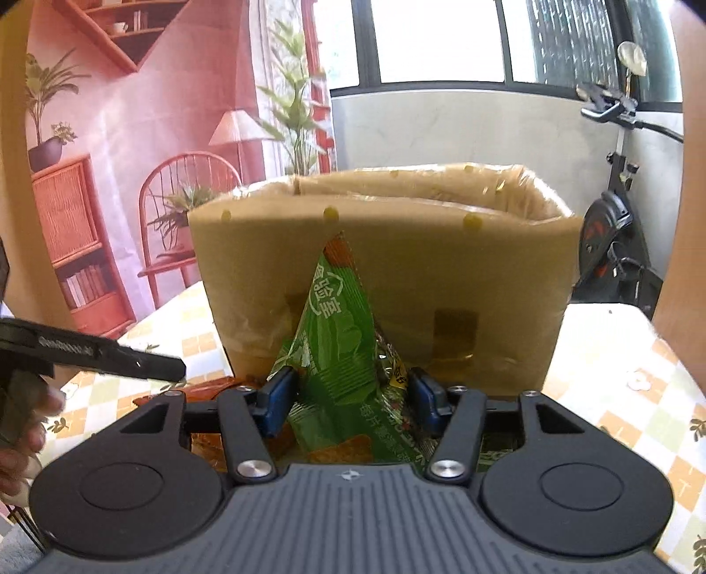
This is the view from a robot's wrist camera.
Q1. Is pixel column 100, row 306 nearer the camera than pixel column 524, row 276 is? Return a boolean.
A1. false

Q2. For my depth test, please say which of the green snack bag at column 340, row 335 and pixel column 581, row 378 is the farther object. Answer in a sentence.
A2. Out of the green snack bag at column 340, row 335 and pixel column 581, row 378, the one further from the camera is pixel column 581, row 378.

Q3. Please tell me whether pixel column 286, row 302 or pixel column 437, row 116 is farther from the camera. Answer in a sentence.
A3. For pixel column 286, row 302 versus pixel column 437, row 116, the deeper object is pixel column 437, row 116.

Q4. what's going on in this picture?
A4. a black gripper is holding a snack bag in front of an open brown box on a checkered tablecloth, with a pink room-scene backdrop and an exercise bike behind.

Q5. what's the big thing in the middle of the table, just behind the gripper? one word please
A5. box

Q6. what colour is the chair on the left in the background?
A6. red or pinkish red

